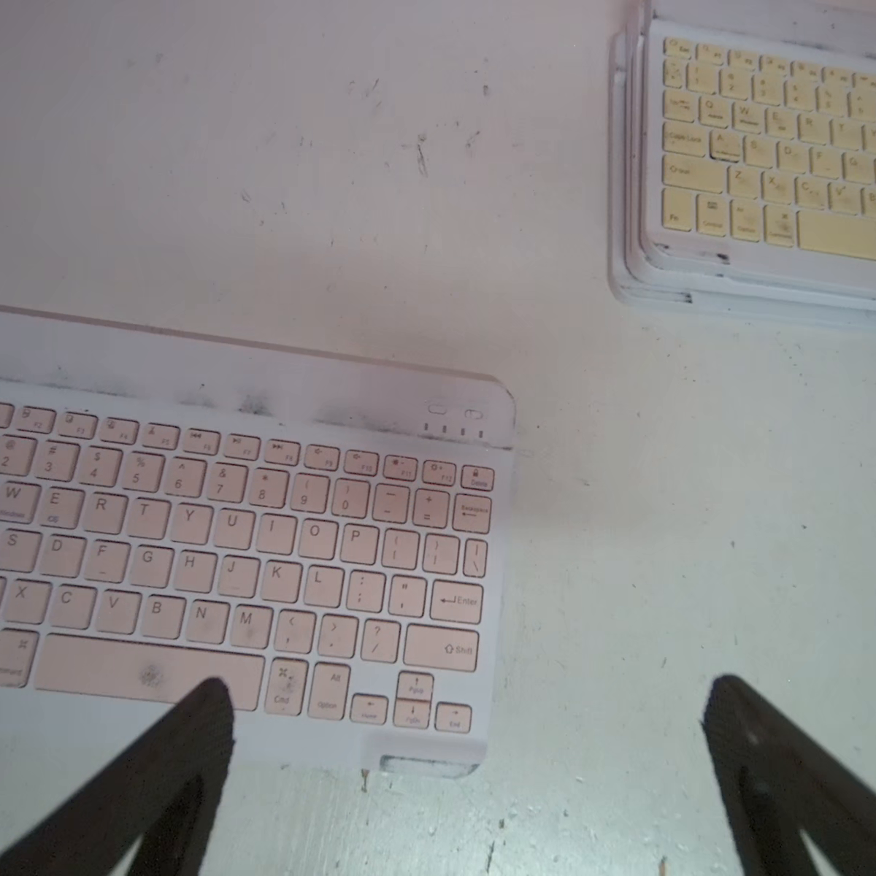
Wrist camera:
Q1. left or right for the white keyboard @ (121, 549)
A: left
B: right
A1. A

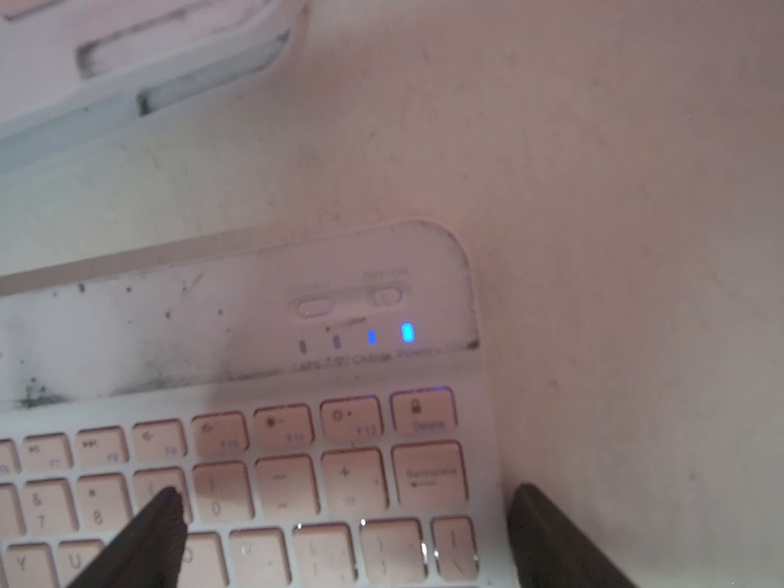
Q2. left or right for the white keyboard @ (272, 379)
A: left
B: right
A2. A

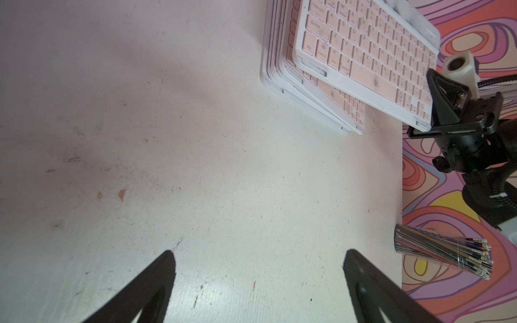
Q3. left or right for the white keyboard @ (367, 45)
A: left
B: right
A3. B

